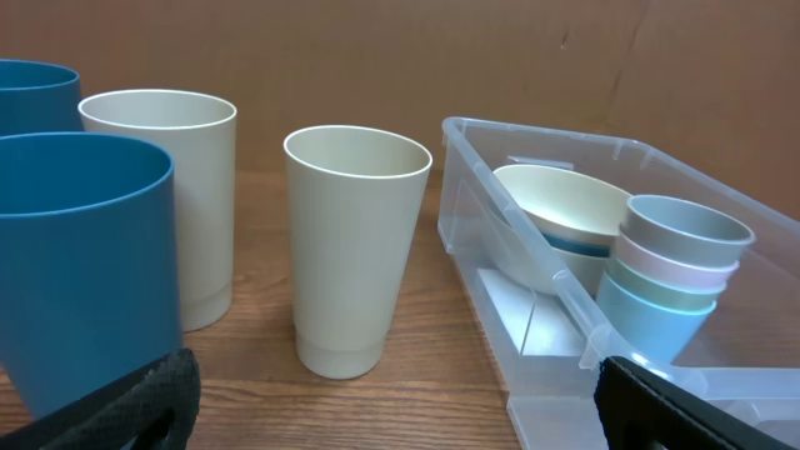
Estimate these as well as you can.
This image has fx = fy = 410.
Compare the blue cup at (90,318) and the bowl at (668,230): which one is closer to the gripper's fingertips? Format: JSON

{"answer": "blue cup"}

Please identify whether the pink cup at (676,274) or the white cup at (354,298) is farther from the gripper's fingertips. Format: JSON

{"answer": "pink cup"}

